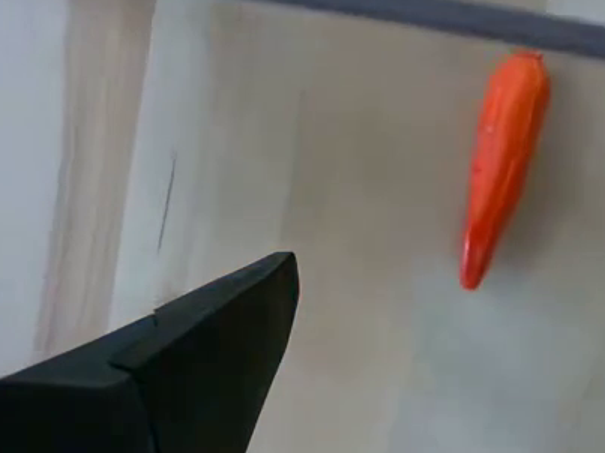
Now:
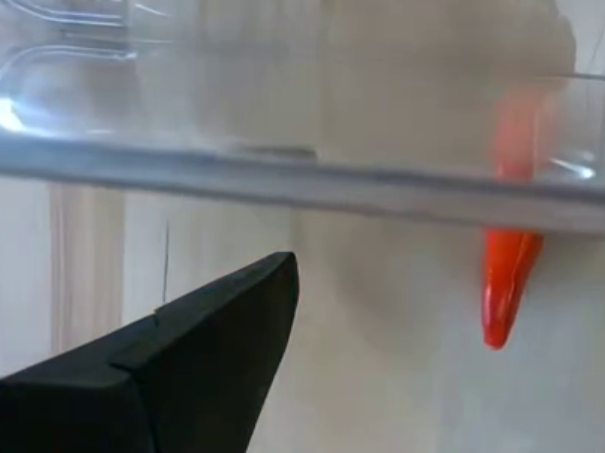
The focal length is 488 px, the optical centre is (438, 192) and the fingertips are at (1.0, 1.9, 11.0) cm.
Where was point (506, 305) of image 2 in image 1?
[481, 254]
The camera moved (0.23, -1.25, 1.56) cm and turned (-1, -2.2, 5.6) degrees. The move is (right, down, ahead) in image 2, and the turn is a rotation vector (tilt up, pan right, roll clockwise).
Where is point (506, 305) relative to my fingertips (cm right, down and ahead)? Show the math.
Same point in image 1: (481, 254)
Lens distortion: small
Without the rotation = (481, 254) rotated by (1, 2.2, -5.6) degrees = (505, 240)
Disparity in y = 240 - 305 = -65 px
Pixels from centre = 240 - 192 = 48 px
Depth = (focal length * move down - pixels from centre * move ahead) / disparity = (488 * (-1.25) - 48 * 1.56) / (-65) = (-610 - 74.88) / (-65) = -684.88 / (-65) = 10.5 cm
Right of the camera = (x - centre x) * depth / focal length = (506 - 438) * 10.5 / 488 = 1.5 cm
Down from the camera = (y - centre y) * depth / focal length = (305 - 192) * 10.5 / 488 = 2.4 cm
Offset = (right, down, depth) - fingertips = (1.5, 2.4, 10.5) - (1.0, 1.9, 11.0) = (0.5, 0.5, -0.5) cm
Between the fingers? yes
